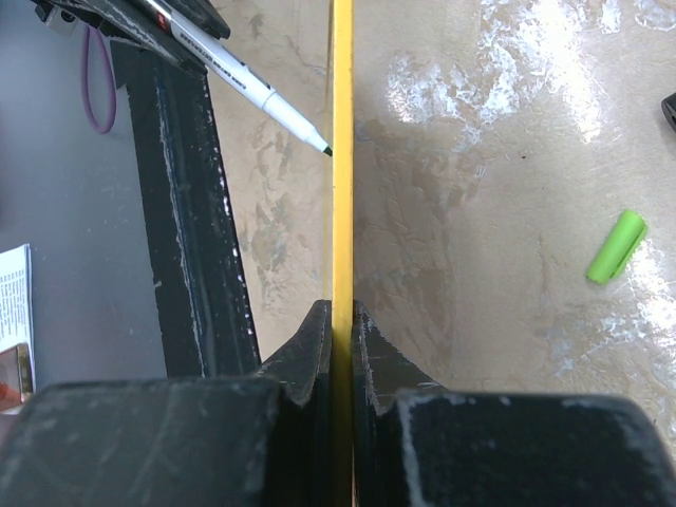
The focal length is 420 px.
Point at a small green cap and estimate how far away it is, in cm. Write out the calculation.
Location: (630, 229)
Endpoints: (598, 282), (638, 215)
Apparent span = sqrt((638 - 598)**2 + (282 - 215)**2) = 78 px
True span ~ 4.1 cm
Distance = focal length * true span / apparent span = 420 * 4.1 / 78 = 22.1 cm
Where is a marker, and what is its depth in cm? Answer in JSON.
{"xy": [172, 21], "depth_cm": 15.1}
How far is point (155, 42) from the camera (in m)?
0.144
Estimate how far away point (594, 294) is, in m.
0.235
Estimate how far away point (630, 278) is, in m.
0.227
